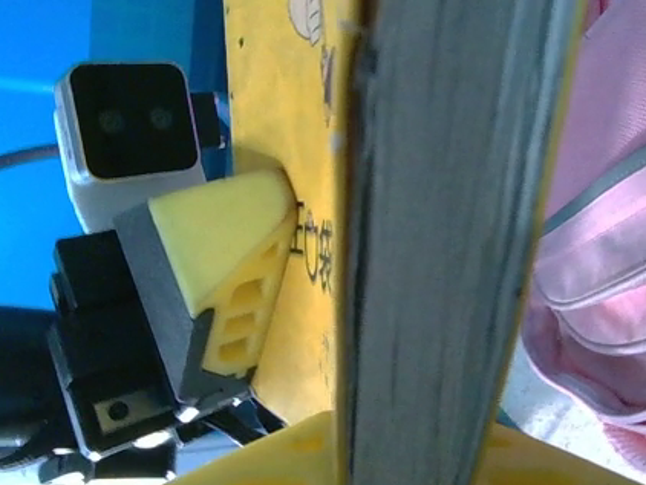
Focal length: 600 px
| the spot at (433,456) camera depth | 60 mm |
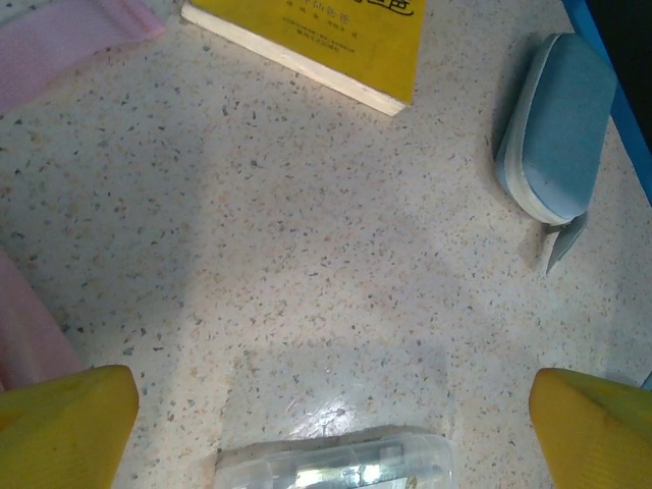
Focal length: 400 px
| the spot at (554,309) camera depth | 307 mm |
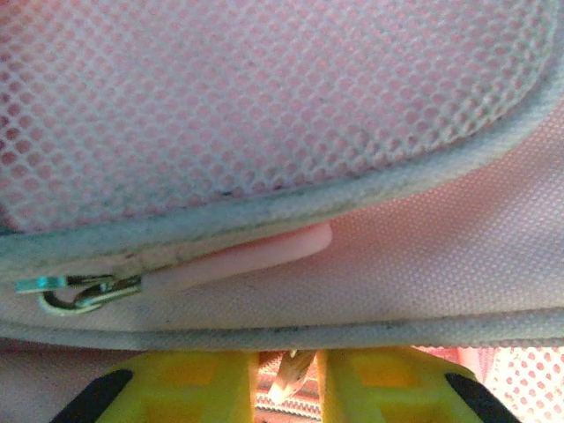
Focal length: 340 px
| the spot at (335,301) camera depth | 64 mm |
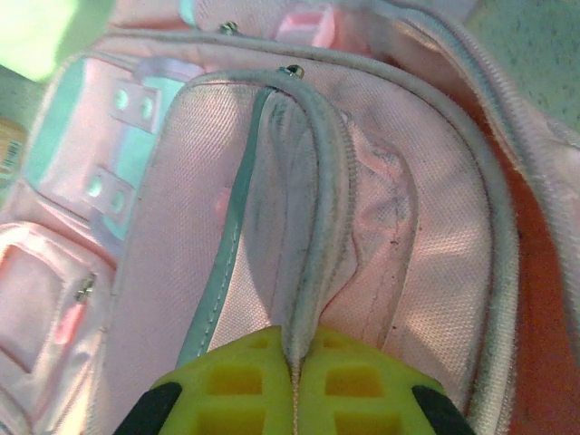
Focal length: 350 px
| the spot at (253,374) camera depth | 69 mm |
